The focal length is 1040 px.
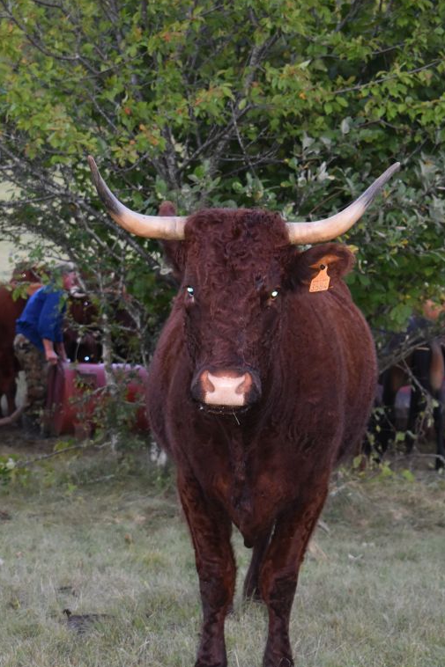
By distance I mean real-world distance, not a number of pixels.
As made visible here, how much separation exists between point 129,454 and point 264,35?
360cm

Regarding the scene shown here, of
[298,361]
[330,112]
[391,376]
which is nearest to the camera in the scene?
[298,361]

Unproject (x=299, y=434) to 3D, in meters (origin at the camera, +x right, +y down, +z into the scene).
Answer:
(0.31, 0.41, 4.16)

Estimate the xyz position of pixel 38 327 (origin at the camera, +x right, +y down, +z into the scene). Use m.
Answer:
(-1.81, -0.06, 10.21)

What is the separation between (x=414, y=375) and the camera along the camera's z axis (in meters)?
10.3

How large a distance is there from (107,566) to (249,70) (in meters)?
3.51

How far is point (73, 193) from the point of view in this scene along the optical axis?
7.68 metres

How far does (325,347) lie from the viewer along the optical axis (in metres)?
4.42

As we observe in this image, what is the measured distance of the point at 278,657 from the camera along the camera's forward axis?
4226 mm

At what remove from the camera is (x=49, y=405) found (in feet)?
34.7

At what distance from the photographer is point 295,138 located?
7.91 meters

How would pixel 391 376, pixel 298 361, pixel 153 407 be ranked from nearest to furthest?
pixel 298 361
pixel 153 407
pixel 391 376

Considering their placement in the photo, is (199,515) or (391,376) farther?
(391,376)

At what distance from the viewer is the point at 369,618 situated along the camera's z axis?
16.6 ft

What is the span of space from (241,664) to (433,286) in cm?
442

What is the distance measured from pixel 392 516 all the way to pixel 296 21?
11.9 feet

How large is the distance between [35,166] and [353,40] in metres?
2.53

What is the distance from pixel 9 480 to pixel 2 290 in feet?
13.9

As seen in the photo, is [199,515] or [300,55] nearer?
[199,515]

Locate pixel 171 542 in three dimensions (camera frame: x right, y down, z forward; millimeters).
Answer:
(-335, 1370, 6756)

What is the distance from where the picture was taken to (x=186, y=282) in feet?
12.4

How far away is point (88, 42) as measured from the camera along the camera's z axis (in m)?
7.65

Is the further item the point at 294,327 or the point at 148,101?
the point at 148,101
